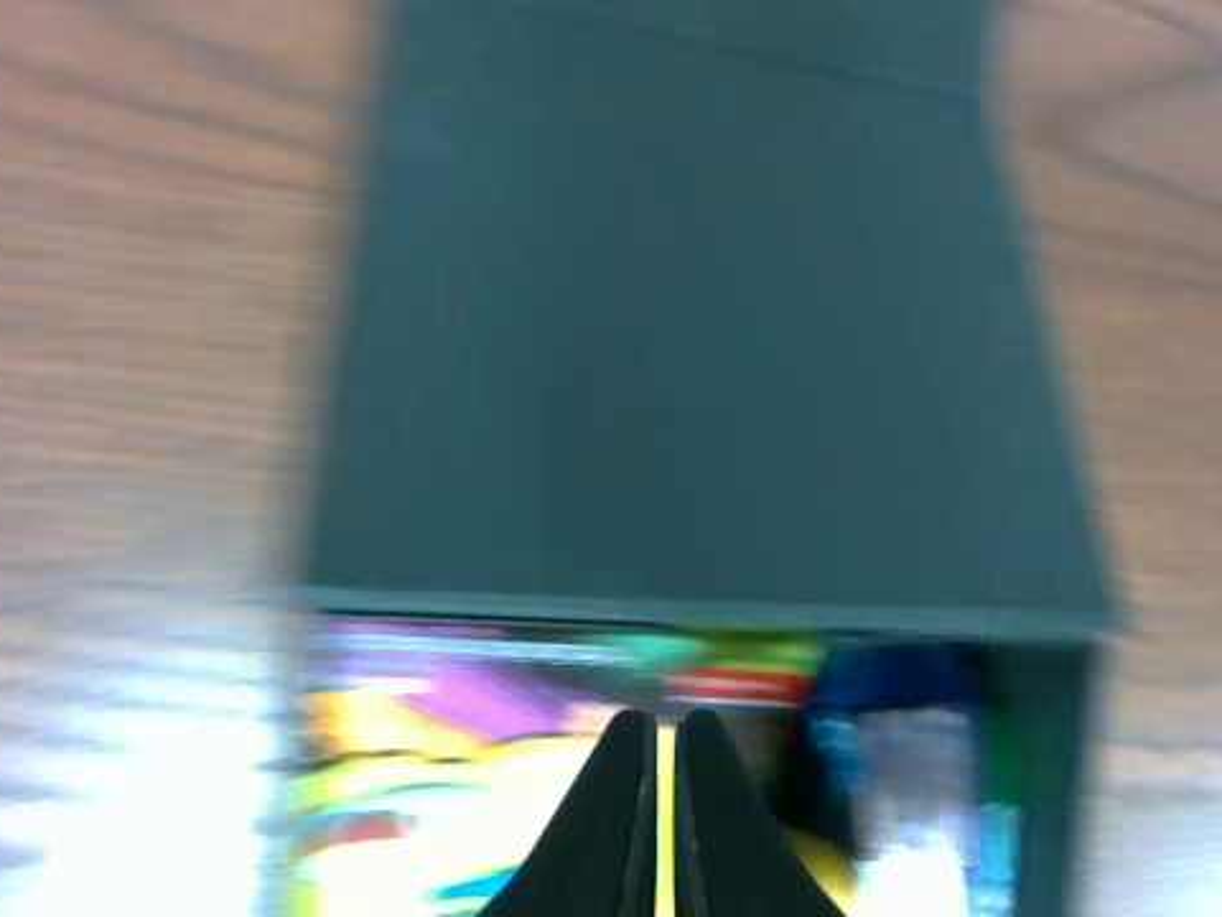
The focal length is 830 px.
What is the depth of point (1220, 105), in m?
0.304
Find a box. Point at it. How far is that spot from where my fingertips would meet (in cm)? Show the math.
Where the fingertips would meet: at (651, 752), depth ≈ 9.5 cm
Box: at (696, 416), depth ≈ 20.1 cm
Forward = object depth - fingertip depth = 20.1 - 9.5 = 10.6 cm
Right of the fingertips ≈ 1.0 cm
Down from the fingertips ≈ -4.4 cm
Straight-line distance = √(forward² + right² + down²) = √(10.6² + 1.0² + (-4.4)²) = 11.5 cm
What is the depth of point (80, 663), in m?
0.223
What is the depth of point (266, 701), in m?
0.235
